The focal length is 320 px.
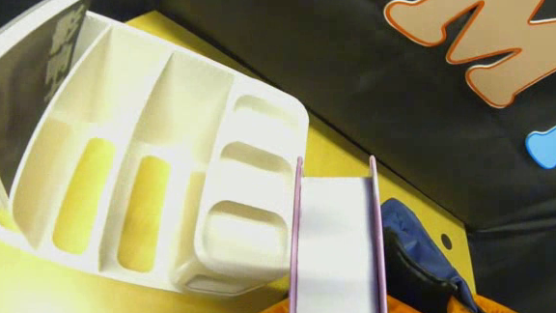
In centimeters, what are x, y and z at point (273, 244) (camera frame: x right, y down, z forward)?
(-0.7, 9.8, 29.2)

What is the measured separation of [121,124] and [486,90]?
572 mm

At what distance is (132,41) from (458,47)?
1.476 feet

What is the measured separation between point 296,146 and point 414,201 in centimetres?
51.4

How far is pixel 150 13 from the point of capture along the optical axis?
22.42 inches

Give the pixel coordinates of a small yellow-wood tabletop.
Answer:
[16,305]

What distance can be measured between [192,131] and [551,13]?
21.92 inches

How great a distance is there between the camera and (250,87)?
0.354m

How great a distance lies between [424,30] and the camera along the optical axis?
0.389 m

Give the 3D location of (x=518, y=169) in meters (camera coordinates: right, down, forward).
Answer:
(0.522, 0.030, 0.527)

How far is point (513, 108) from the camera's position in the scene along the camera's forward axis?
16.86 inches

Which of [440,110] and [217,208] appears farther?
[440,110]

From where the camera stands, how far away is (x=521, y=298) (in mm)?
665

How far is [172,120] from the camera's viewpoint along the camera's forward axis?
0.395 metres

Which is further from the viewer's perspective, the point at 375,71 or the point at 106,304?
the point at 375,71

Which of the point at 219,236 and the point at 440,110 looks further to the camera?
the point at 440,110

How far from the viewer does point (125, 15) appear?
1.757 ft

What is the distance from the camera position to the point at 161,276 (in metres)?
0.327
